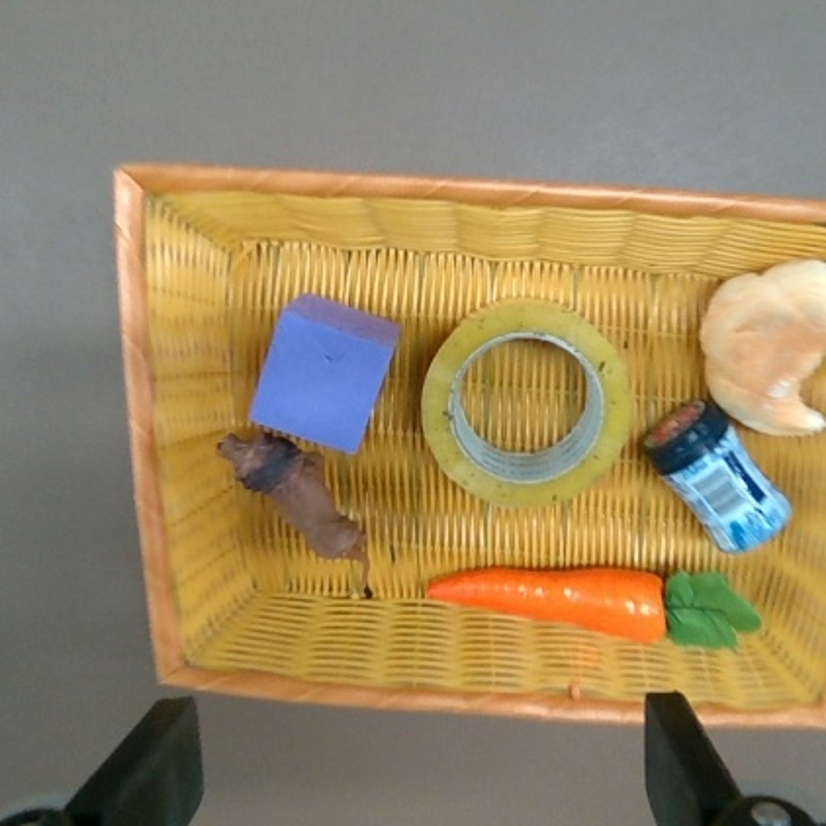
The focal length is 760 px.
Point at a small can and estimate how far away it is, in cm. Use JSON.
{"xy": [693, 447], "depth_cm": 40.8}
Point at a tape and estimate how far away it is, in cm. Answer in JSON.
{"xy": [545, 476], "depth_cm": 41.4}
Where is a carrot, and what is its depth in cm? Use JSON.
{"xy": [615, 601], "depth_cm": 44.1}
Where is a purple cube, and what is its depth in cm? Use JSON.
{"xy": [333, 349], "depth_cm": 38.1}
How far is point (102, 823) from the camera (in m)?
0.113
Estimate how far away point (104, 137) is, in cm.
42.7
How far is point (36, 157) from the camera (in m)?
0.431
